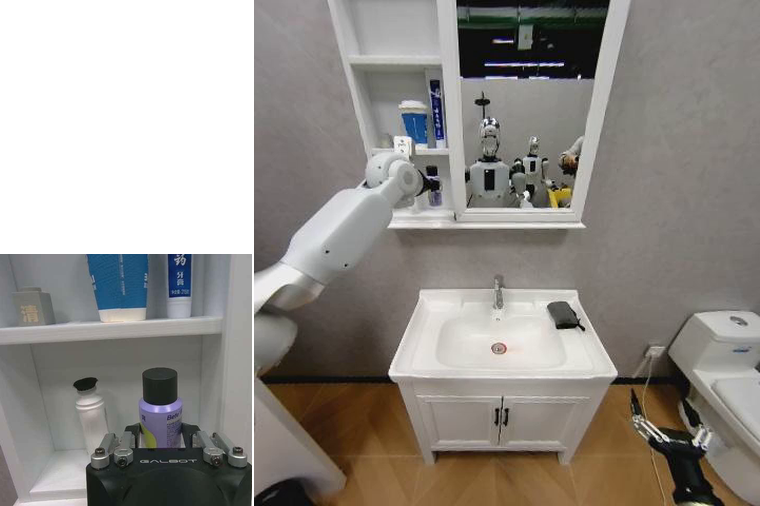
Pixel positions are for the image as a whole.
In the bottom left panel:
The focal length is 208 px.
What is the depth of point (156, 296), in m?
0.299
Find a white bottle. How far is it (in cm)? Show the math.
Position in the image: (90, 412)
Edges: (78, 418), (105, 411)
Apparent span = √((105 − 78)² + (418 − 411)²) = 28 px
True span ≈ 3.8 cm
Distance from the camera = focal length × true span ÷ apparent span = 208 × 3.8 ÷ 28 = 28.2 cm
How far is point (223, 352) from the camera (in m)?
0.222
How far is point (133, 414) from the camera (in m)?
0.360
